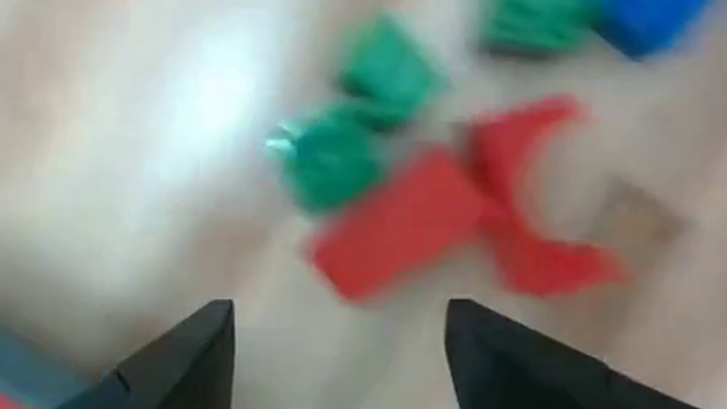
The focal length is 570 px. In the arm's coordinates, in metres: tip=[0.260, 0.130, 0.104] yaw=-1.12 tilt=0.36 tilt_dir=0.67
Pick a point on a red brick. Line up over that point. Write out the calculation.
Red brick: at (397, 232)
Where the gripper would land: (338, 281)
Gap right in the image ≈ 0.021 m
Gap up in the image ≈ 0.018 m
Image right, in the arm's axes = (cos(yaw), sin(yaw)) = (cos(-1.12), sin(-1.12)) = (0.436, -0.900)
Image up, in the arm's axes = (-sin(yaw), cos(yaw)) = (0.900, 0.436)
Move = gap right × image right + gap up × image up = 0.021 × (0.436, -0.900) + 0.018 × (0.900, 0.436) = (0.025, -0.011) m
New position = tip + move = (0.260, 0.130) + (0.025, -0.011) = (0.285, 0.119) m
Length of the move = √(0.025² + (-0.011)²) = 0.027 m
Already lined up (within 0.02 m)? 0.027 ≥ 0.02, so no
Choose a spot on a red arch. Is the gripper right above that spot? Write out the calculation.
Red arch: at (505, 188)
Where the gripper would land: (338, 281)
Gap right in the image ≈ 0.054 m
Gap up in the image ≈ 0.032 m
Image right, in the arm's axes = (cos(yaw), sin(yaw)) = (cos(-1.12), sin(-1.12)) = (0.436, -0.900)
Image up, in the arm's axes = (-sin(yaw), cos(yaw)) = (0.900, 0.436)
Move = gap right × image right + gap up × image up = 0.054 × (0.436, -0.900) + 0.032 × (0.900, 0.436) = (0.052, -0.035) m
New position = tip + move = (0.260, 0.130) + (0.052, -0.035) = (0.312, 0.095) m
Length of the move = √(0.052² + (-0.035)²) = 0.063 m
Lined up (within 0.02 m)? 0.063 ≥ 0.02, so no
